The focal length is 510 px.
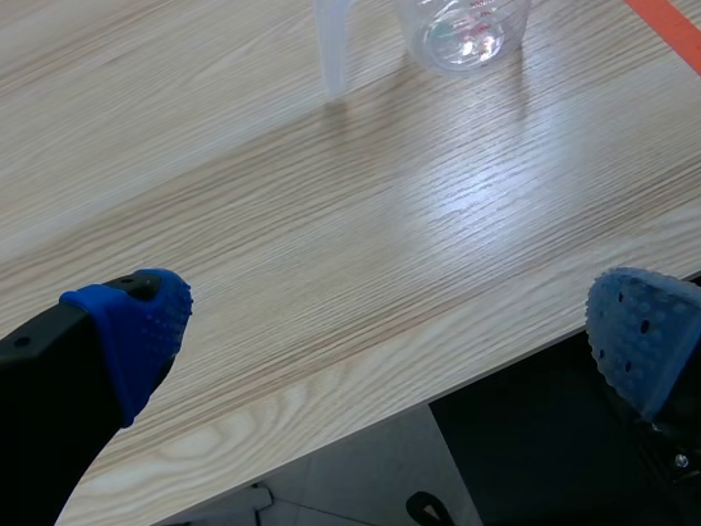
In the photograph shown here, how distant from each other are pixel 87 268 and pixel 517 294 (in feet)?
0.878

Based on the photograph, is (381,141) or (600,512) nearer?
(381,141)

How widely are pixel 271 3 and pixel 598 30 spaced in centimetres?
23.3

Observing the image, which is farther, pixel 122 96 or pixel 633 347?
pixel 122 96

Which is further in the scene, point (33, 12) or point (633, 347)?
point (33, 12)

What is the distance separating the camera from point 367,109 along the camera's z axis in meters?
0.328

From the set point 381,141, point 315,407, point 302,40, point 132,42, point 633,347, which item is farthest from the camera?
point 132,42

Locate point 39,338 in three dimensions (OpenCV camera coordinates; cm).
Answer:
(-4.6, 1.1, 7.4)

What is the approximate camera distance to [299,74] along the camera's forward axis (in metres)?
0.353

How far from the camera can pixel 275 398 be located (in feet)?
0.881

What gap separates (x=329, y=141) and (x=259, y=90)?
7.3 centimetres

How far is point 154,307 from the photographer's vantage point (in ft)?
0.309

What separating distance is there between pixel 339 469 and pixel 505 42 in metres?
0.839

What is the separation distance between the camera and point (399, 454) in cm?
93.3

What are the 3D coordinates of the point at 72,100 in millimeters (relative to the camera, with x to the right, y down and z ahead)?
(-218, -127, 393)

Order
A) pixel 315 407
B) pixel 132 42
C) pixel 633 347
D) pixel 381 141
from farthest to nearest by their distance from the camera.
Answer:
pixel 132 42 > pixel 381 141 > pixel 315 407 > pixel 633 347

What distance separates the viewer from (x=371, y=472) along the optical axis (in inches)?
36.70

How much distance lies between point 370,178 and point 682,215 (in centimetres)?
17.0

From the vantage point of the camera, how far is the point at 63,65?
411mm

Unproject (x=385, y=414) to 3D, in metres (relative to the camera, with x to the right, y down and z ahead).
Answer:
(0.018, 0.077, 0.254)

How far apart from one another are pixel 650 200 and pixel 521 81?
10.6 centimetres

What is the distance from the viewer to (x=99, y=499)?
26.7 cm

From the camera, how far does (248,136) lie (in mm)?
341
